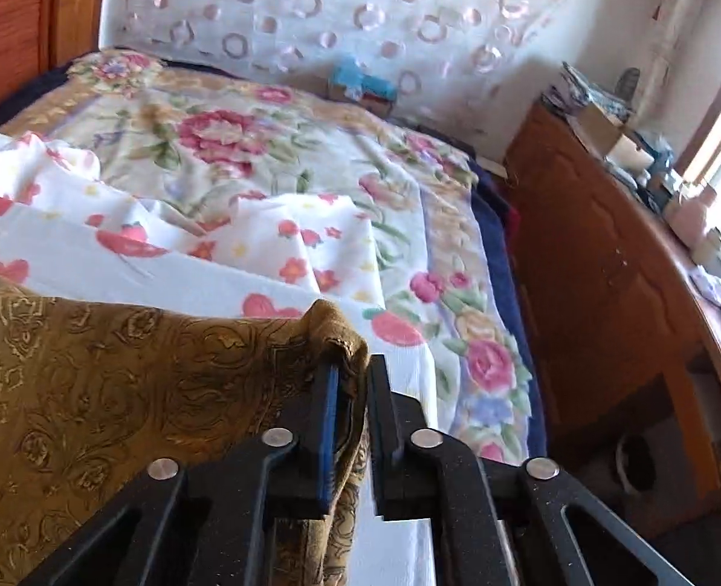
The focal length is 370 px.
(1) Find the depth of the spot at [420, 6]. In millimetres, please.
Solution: 1286 millimetres
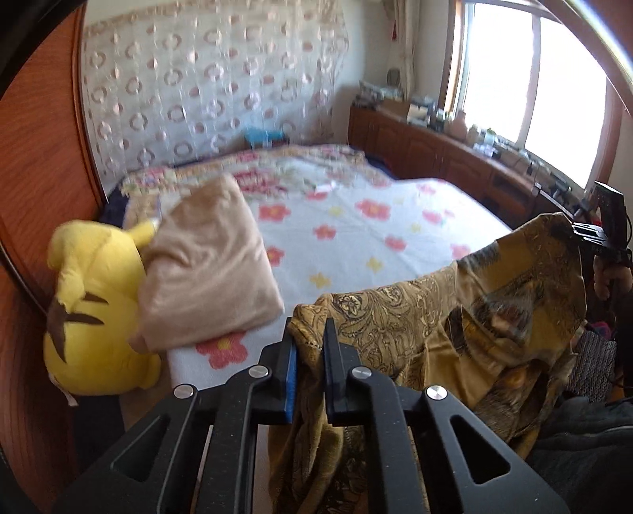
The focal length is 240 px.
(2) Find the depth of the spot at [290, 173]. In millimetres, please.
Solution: 1115 millimetres
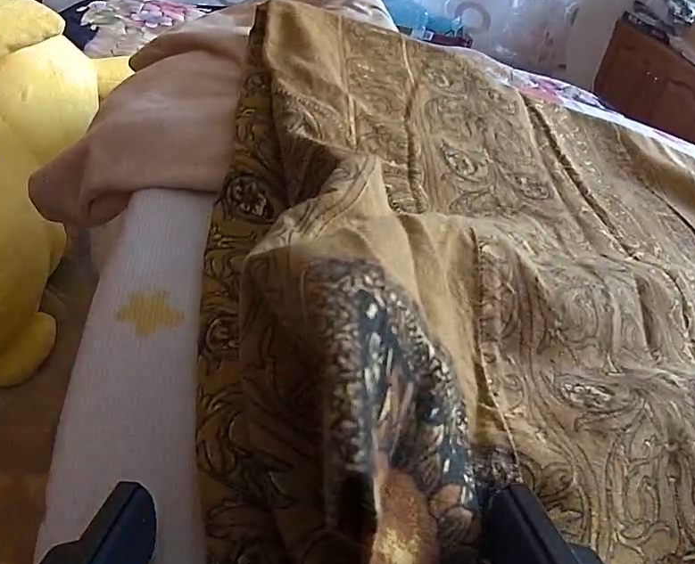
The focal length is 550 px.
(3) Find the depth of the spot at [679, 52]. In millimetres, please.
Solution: 1611 millimetres
